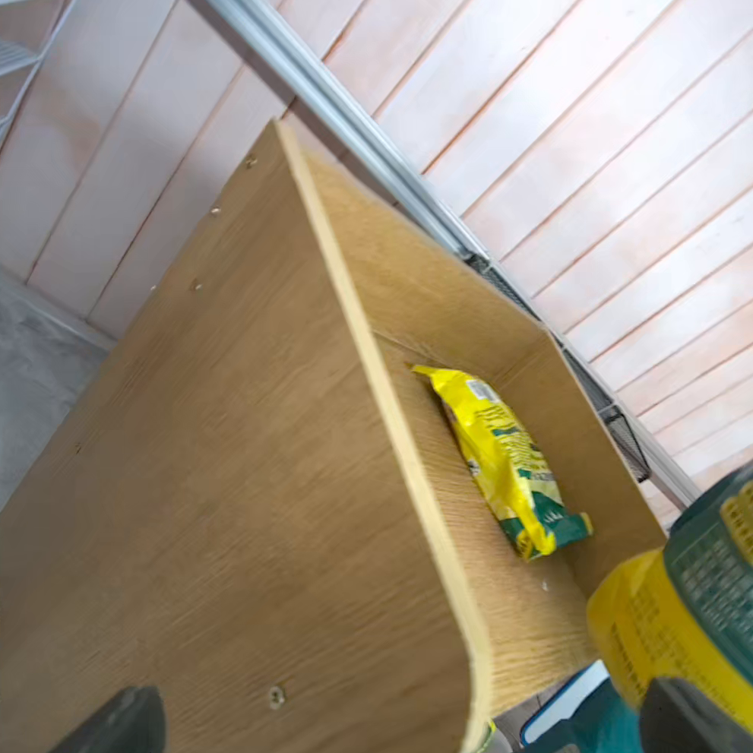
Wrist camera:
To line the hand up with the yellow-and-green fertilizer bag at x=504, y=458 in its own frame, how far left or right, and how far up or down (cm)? 7.1 cm right, 10.2 cm down
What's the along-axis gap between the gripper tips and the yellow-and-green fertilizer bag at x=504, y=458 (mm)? 243 mm
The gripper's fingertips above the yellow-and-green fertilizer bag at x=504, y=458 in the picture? no
